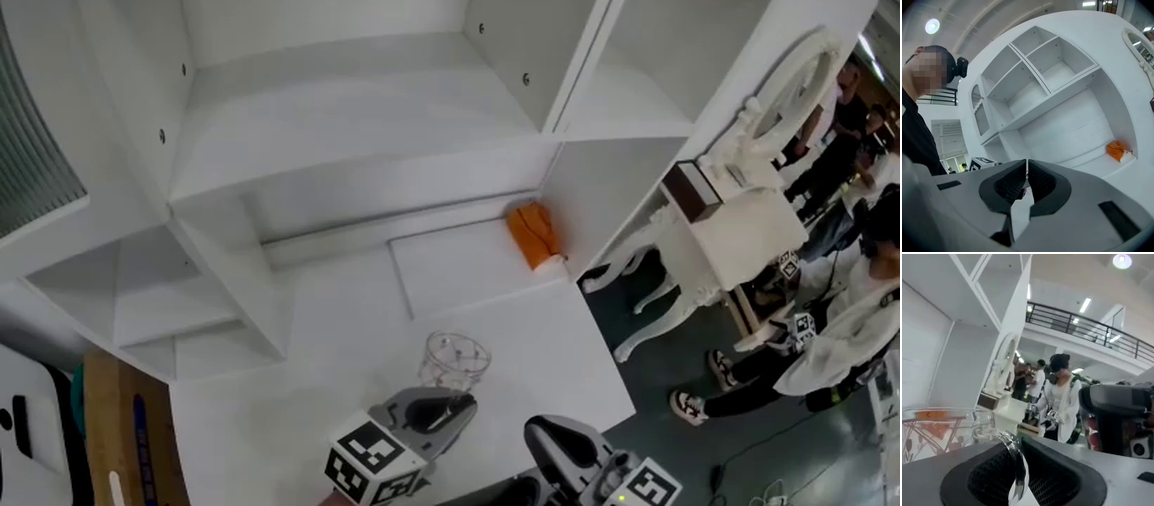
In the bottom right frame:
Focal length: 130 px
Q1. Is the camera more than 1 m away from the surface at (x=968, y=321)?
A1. No.

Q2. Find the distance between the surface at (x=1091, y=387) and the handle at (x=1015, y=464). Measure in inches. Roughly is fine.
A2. 4 in.

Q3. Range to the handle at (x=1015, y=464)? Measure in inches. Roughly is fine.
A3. 4 in.

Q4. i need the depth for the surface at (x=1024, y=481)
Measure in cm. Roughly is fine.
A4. 9 cm.

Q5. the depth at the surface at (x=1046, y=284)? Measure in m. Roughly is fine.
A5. 4.09 m.

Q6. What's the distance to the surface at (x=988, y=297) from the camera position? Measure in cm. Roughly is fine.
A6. 52 cm.

